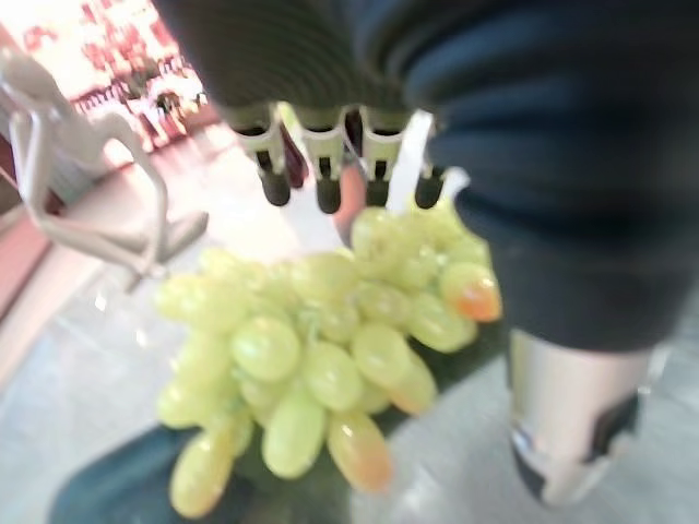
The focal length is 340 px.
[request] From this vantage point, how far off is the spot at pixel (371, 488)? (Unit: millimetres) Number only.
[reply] 118
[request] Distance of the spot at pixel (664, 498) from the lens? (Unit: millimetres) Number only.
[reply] 100
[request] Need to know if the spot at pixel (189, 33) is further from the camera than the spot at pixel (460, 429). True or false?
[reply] False
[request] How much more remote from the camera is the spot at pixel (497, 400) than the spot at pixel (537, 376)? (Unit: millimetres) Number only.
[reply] 71
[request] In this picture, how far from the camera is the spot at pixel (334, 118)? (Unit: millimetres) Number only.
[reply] 115
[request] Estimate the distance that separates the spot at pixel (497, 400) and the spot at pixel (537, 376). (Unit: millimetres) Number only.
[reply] 79
